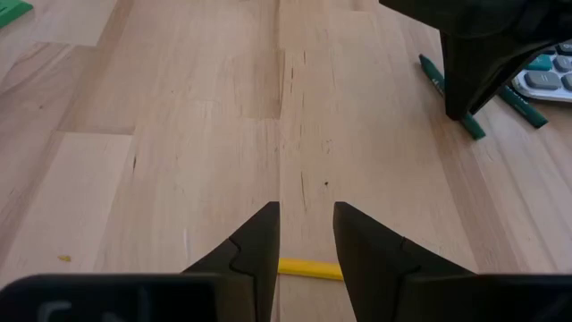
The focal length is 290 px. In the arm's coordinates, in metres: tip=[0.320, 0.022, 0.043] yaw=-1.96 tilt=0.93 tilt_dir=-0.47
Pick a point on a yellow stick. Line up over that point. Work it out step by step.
Yellow stick: pixel (307, 266)
Going straight down, the gripper lands at: (293, 253)
Offset right in the picture ≈ 0.007 m
Offset up in the picture ≈ -0.007 m
Picture right, in the arm's axes = (cos(yaw), sin(yaw)) = (cos(-1.96), sin(-1.96)) = (-0.379, -0.925)
Picture up, in the arm's axes = (-sin(yaw), cos(yaw)) = (0.925, -0.379)
Move = offset right × picture right + offset up × picture up = 0.007 × (-0.379, -0.925) + (-0.007) × (0.925, -0.379) = (-0.009, -0.004) m
New position = tip + move = (0.320, 0.022) + (-0.009, -0.004) = (0.311, 0.018) m
Distance to move = √((-0.009)² + (-0.004)²) = 0.010 m
Lined up already (within 0.02 m)? 0.010 < 0.02, so yes
